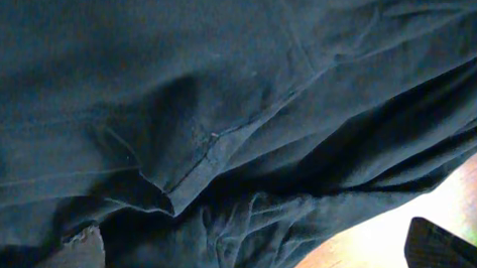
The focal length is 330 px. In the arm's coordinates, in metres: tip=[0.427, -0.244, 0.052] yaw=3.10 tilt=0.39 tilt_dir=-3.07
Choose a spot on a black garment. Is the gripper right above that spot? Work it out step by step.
Black garment: at (208, 104)
Spot straight below the gripper: (216, 166)
Error right in the picture ≈ 0.000 m
Error up in the picture ≈ 0.022 m
Picture right, in the arm's axes = (cos(yaw), sin(yaw)) = (cos(3.10), sin(3.10)) = (-0.999, 0.042)
Picture up, in the arm's axes = (-sin(yaw), cos(yaw)) = (-0.042, -0.999)
Move = error right · picture right + error up · picture up = 0.000 · (-0.999, 0.042) + 0.022 · (-0.042, -0.999) = (-0.001, -0.022) m
New position = tip + move = (0.427, -0.244) + (-0.001, -0.022) = (0.426, -0.266) m
Distance to move = √((-0.001)² + (-0.022)²) = 0.022 m
Lined up (within 0.02 m)? 0.022 ≥ 0.02, so no
